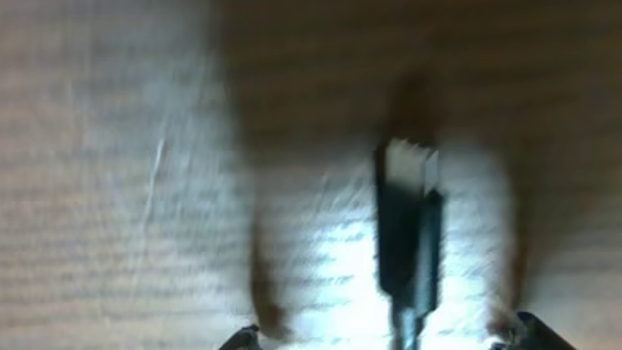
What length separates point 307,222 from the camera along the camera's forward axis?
3.54 inches

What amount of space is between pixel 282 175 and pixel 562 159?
0.045m

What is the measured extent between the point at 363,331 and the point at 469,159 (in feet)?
0.141

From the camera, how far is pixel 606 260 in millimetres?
87

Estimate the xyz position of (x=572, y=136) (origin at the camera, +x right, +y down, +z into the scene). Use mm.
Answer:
(41, -6, 76)

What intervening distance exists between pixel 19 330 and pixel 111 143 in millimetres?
53

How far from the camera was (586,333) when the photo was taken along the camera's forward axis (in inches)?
3.77

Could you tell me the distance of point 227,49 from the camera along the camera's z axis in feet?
0.250

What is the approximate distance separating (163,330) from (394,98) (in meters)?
0.068

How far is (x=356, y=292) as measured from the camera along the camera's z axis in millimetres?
97

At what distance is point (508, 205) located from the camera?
8.3 cm

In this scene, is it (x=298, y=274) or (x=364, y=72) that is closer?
(x=364, y=72)

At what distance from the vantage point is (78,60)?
80 millimetres

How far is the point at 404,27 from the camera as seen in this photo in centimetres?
7.1

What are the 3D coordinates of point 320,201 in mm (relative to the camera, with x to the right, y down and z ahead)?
(2, 5, 88)

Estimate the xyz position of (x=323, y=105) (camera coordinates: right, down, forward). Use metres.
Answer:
(0.002, -0.011, 0.079)

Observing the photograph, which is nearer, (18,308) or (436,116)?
(436,116)

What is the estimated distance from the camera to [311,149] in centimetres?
8.3

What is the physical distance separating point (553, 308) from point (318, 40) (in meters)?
0.067

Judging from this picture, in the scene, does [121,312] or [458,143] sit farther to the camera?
[121,312]
